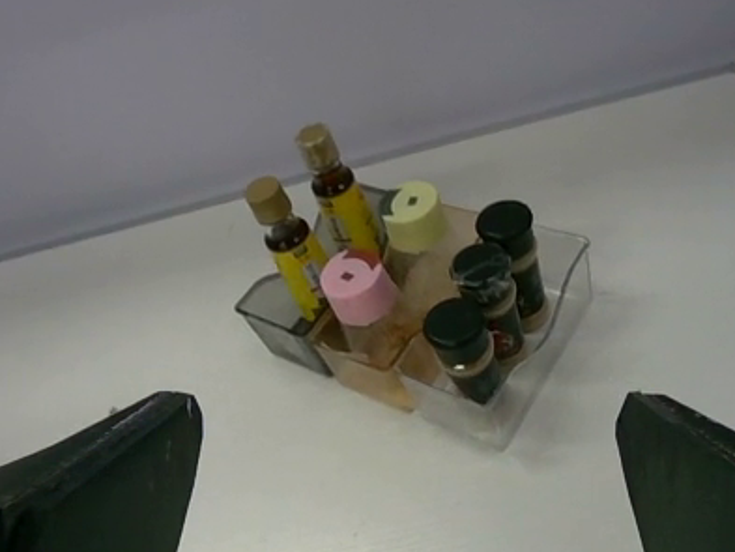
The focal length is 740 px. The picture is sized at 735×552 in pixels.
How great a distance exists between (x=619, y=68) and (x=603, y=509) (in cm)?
46.4

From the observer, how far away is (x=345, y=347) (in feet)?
1.888

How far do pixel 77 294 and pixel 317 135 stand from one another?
0.374 metres

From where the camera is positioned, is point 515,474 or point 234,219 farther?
point 234,219

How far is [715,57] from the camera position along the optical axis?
0.726 meters

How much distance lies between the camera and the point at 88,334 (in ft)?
2.440

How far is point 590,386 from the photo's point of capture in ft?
1.715

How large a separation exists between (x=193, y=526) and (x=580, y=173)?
44.8 centimetres

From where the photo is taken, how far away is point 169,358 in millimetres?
681

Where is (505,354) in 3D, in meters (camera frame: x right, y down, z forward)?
(0.101, 0.058, 0.534)

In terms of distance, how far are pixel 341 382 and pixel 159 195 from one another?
387 mm

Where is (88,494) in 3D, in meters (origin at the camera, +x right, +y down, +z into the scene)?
(-0.039, 0.030, 0.103)

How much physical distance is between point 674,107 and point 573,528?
1.410 ft

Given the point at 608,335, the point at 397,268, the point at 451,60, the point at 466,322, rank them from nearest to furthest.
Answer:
the point at 466,322, the point at 608,335, the point at 397,268, the point at 451,60

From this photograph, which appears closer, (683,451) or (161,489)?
(683,451)

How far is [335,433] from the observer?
0.567m

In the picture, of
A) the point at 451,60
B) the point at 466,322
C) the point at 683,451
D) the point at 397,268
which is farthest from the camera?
the point at 451,60

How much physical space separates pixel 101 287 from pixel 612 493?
0.559m

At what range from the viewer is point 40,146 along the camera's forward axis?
808 millimetres

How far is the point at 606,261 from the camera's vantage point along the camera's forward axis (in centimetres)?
59.4

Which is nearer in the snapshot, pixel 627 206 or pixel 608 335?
pixel 608 335

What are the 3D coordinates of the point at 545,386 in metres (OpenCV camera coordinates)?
(0.131, 0.081, 0.535)

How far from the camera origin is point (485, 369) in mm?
477
